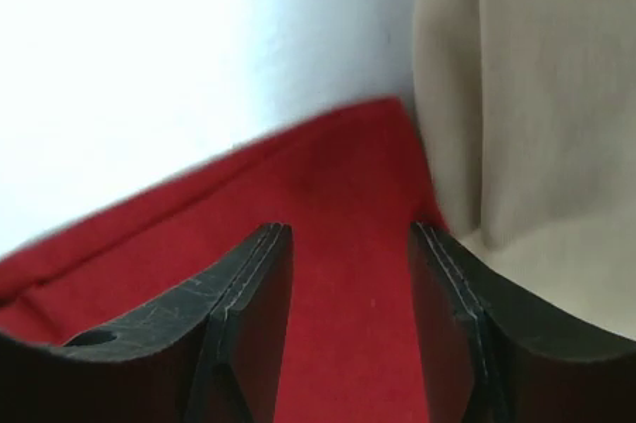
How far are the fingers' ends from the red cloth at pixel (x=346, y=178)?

1.7 cm

